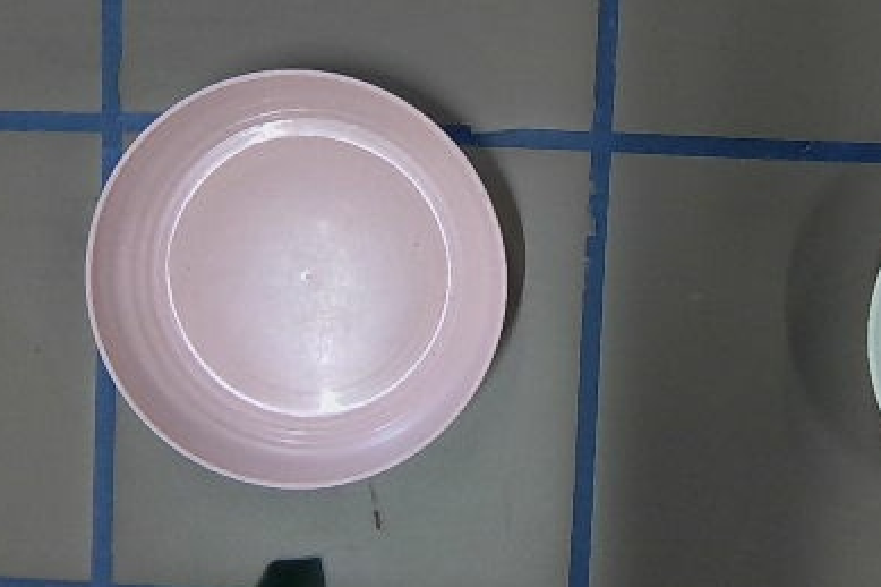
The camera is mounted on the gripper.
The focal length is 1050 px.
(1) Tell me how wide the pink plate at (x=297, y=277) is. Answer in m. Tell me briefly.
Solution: I'd say 0.202 metres.
